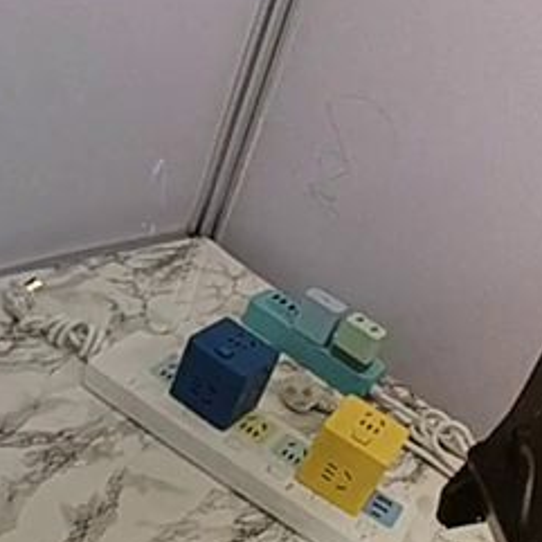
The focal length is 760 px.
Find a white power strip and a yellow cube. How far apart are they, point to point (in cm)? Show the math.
White power strip: at (253, 459), depth: about 59.5 cm
Yellow cube: at (356, 448), depth: about 54.7 cm
Difference in the image plane: about 7.4 cm
Depth difference = 59.5 - 54.7 = 4.8 cm
Distance = sqrt(difference in the image plane^2 + depth difference^2) = sqrt(7.4^2 + 4.8^2) = 8.8 cm
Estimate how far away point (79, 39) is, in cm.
70.2
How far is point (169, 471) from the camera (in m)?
0.602
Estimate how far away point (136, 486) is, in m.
0.578
